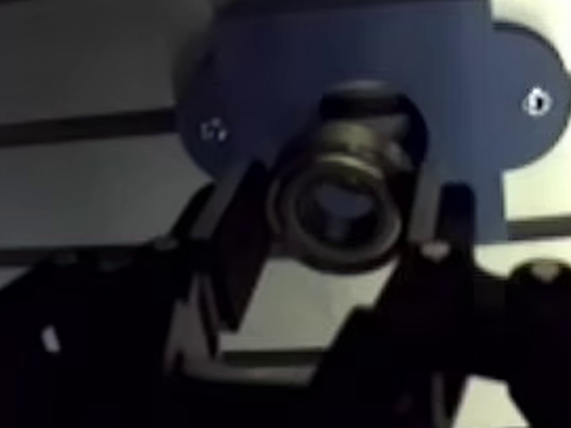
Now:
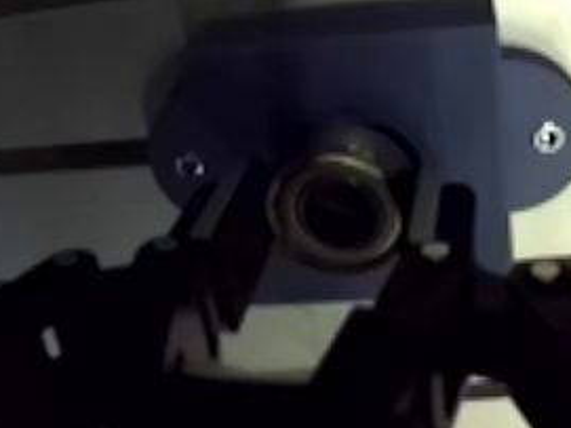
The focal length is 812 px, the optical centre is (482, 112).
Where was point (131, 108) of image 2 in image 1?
[160, 81]
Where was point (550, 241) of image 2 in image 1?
[540, 201]
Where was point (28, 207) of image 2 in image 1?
[60, 175]
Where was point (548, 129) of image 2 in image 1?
[536, 95]
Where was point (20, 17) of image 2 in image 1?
out of view
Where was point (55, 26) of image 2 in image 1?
[93, 5]
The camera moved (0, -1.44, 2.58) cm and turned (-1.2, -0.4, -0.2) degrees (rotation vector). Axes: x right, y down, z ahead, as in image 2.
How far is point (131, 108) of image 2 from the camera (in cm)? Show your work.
In image 1: (160, 81)
Lens distortion: too large to triangulate
Depth by eye ≈ 21.0 cm
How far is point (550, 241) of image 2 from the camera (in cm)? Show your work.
In image 1: (540, 201)
Lens distortion: small
Corrected for the turn = (540, 201) rotated by (1.2, 0.4, 0.2) degrees = (545, 184)
Parallax in y = 184 - 241 = -57 px
Pixels from centre = 184 - 112 = 72 px
Depth = (focal length × move down - pixels from centre × move ahead) / parallax = (812 × (-1.44) - 72 × 2.58) / (-57) = (-1169.28 - 185.76) / (-57) = -1355.04 / (-57) = 23.8 cm
